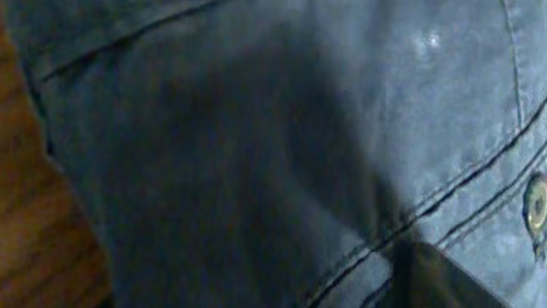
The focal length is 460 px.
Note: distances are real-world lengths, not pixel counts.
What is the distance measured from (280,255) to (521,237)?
0.068 meters

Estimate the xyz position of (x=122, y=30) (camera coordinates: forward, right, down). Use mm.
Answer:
(69, -23, -19)

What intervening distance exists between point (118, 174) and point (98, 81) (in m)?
0.014

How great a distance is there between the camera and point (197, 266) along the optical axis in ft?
0.250

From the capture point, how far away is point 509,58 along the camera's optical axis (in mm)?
104

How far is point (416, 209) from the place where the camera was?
92 mm

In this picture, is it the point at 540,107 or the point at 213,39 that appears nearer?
the point at 213,39

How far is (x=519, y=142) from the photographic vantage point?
108 millimetres

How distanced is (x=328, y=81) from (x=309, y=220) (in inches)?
1.00

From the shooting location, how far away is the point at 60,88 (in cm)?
6.8

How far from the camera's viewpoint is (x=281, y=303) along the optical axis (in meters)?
0.082

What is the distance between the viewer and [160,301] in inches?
2.94

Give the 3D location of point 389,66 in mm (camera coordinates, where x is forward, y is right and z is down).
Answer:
(87, 23, -17)

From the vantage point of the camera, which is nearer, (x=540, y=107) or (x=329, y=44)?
(x=329, y=44)

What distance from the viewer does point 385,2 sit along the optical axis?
86 mm

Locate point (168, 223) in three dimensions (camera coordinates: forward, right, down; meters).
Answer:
(0.074, -0.017, 0.011)

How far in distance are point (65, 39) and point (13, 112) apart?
2.6cm

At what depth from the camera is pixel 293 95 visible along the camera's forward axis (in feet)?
0.265

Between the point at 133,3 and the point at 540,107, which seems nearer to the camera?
the point at 133,3

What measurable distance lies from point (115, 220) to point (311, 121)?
1.44 inches
